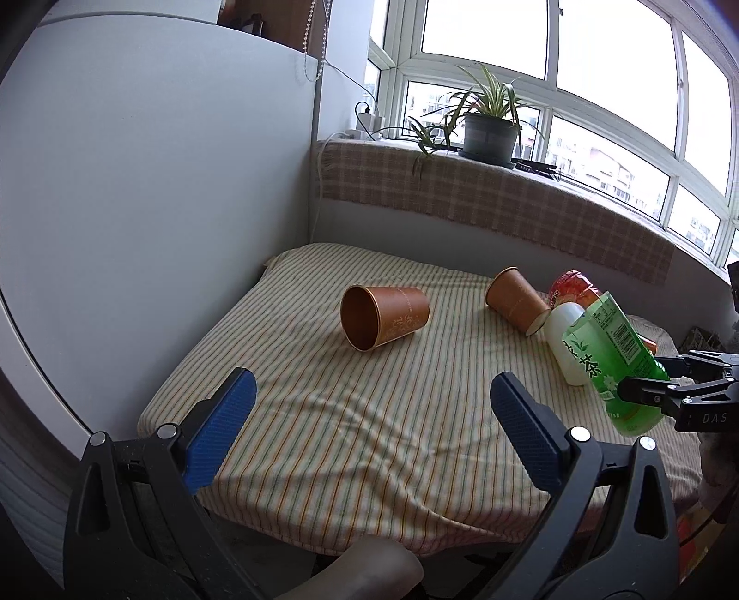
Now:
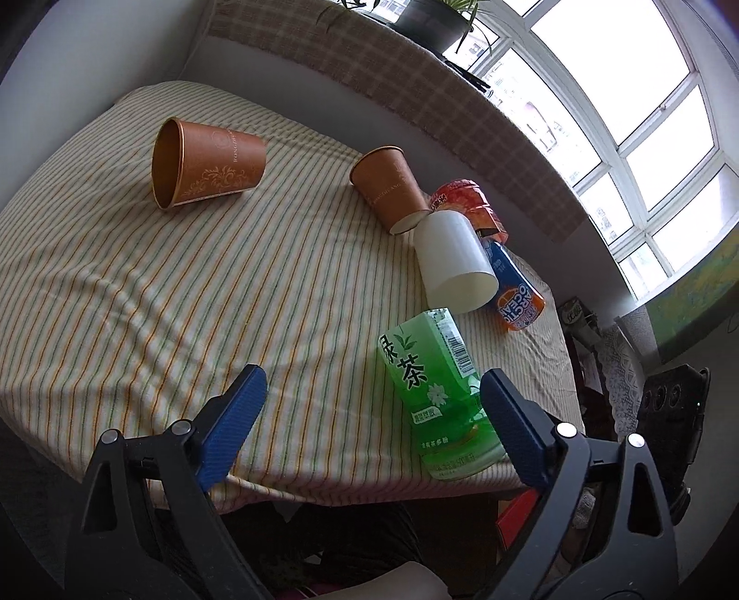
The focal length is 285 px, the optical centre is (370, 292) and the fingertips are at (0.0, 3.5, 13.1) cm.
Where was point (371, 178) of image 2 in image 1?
[502, 297]
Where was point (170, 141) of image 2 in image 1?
[360, 303]
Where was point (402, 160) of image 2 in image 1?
[520, 276]
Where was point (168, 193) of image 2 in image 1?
[368, 340]
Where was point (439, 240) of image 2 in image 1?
[563, 330]
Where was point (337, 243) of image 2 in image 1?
[491, 353]
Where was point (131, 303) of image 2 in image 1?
[358, 415]
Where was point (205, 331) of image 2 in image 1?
[416, 427]
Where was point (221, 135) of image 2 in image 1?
[396, 294]
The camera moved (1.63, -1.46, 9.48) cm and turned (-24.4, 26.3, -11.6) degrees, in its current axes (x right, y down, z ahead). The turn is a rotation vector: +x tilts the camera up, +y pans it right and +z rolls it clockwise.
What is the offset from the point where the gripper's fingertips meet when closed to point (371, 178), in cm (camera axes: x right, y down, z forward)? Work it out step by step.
In image 1: (502, 297)
Lens distortion: too large to triangulate
Estimated depth: about 28.7 cm
Right of the camera: about 0.1 cm
Down from the camera: about -12.2 cm
Offset = (right, down, depth) - fingertips = (0.1, -12.2, 28.7) - (0.0, 3.5, 13.1) = (0.1, -15.7, 15.6) cm
Would the fingertips close on that exact spot? no
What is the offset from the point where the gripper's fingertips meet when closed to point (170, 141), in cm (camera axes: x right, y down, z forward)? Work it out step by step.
In image 1: (360, 303)
Lens distortion: too large to triangulate
Estimated depth: about 15.7 cm
Right of the camera: about -15.6 cm
Down from the camera: about -11.7 cm
Offset = (right, down, depth) - fingertips = (-15.6, -11.7, 15.7) - (0.0, 3.5, 13.1) = (-15.6, -15.2, 2.6) cm
Would the fingertips close on that exact spot? no
